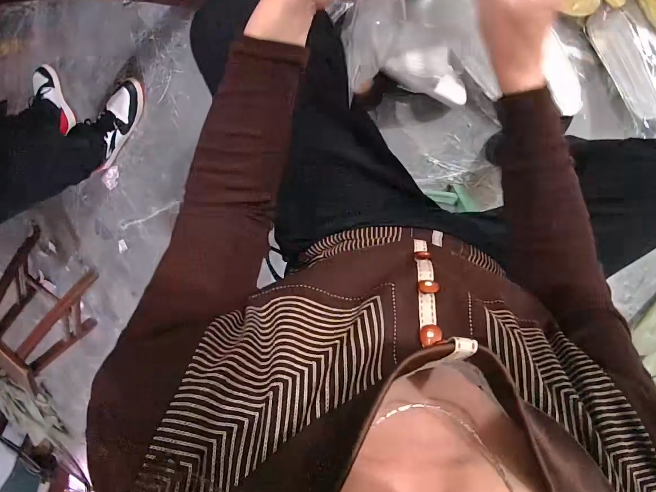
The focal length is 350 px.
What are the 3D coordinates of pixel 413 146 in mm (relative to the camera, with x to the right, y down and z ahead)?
(188, -231, 759)

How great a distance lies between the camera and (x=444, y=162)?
76.9cm

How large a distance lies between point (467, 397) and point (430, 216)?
0.850ft

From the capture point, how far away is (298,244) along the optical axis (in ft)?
1.376

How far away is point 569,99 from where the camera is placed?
57.4 centimetres

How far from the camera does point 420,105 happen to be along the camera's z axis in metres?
0.705

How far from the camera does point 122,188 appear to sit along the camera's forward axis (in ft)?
2.934

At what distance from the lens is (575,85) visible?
55.7cm

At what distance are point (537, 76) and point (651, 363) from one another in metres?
1.482

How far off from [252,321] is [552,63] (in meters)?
0.734

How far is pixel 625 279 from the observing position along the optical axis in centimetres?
82.1

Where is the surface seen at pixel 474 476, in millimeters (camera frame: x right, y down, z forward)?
(65, 108, 126)

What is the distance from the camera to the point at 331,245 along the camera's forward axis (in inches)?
15.63

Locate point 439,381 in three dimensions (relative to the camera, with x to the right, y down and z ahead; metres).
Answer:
(0.069, 0.086, 0.200)

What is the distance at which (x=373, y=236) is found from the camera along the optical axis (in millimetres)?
383
